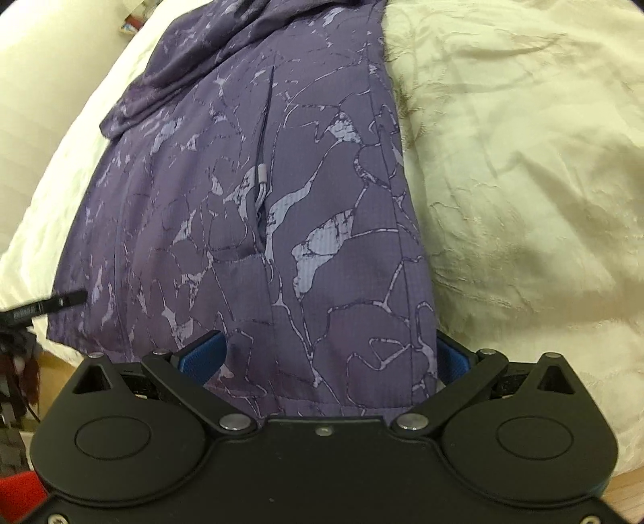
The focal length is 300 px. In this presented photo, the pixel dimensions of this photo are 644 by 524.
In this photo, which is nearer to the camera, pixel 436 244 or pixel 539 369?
pixel 539 369

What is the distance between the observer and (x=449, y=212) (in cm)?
12.8

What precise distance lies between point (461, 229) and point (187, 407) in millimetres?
125

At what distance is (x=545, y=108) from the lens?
99mm

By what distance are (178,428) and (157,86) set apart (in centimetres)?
37.5

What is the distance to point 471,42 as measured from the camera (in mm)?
117

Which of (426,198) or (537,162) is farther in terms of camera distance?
(426,198)

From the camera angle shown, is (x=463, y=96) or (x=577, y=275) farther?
(x=463, y=96)

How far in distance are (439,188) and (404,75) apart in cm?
7.7

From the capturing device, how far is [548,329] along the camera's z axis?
0.104 meters

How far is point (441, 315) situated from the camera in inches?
5.15

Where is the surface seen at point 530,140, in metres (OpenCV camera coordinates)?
(0.093, -0.059, 0.104)

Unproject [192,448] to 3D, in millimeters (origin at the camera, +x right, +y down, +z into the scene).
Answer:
(-26, 35, 46)

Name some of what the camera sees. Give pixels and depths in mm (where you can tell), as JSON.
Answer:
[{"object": "jacket", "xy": [257, 201]}, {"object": "cream bedspread", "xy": [523, 181], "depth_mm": 107}]

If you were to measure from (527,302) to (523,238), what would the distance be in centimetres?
2.8

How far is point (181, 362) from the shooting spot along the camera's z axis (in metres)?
0.090

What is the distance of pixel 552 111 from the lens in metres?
0.097

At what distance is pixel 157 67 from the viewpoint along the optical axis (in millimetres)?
295
